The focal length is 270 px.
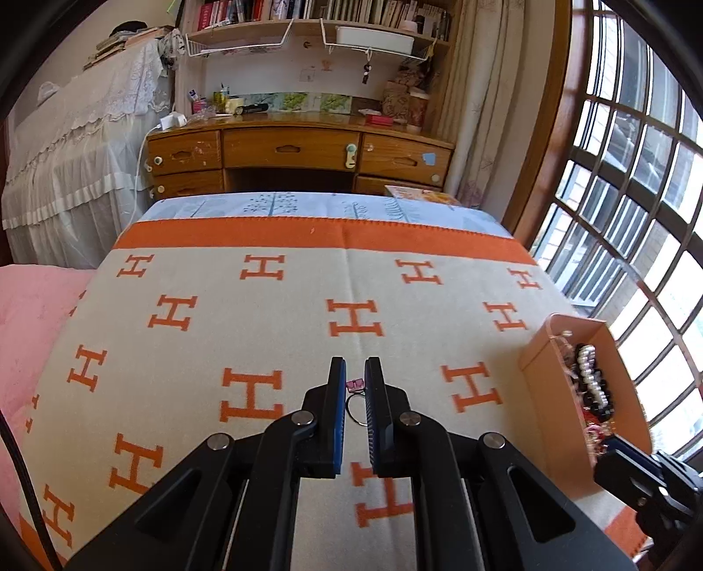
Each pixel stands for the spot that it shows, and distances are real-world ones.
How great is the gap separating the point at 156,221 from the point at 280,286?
0.267 m

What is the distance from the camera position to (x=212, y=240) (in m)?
0.307

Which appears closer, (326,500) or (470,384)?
(326,500)

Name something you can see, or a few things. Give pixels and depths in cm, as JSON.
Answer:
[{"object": "small pink square stone", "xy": [355, 384], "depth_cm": 19.4}]

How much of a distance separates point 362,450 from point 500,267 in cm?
31.4

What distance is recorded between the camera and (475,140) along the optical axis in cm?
78.8

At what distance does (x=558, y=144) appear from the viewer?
1.748 ft

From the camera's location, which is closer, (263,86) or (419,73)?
(419,73)

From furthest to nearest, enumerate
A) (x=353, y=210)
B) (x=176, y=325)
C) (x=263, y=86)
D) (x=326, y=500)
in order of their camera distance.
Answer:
(x=263, y=86) > (x=353, y=210) > (x=176, y=325) > (x=326, y=500)

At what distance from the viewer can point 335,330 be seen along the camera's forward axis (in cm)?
22.9

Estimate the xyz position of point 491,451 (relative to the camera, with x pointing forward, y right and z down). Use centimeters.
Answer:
(5.9, 3.9, 4.2)

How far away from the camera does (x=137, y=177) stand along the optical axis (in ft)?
2.527

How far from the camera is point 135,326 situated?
0.197m

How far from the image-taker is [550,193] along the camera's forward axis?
646 mm

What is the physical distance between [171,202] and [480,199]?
39.71 inches

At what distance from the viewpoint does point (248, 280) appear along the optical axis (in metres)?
0.262

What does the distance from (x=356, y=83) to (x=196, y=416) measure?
1.477 m

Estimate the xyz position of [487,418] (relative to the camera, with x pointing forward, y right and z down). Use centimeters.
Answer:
(17.9, 10.9, 9.6)
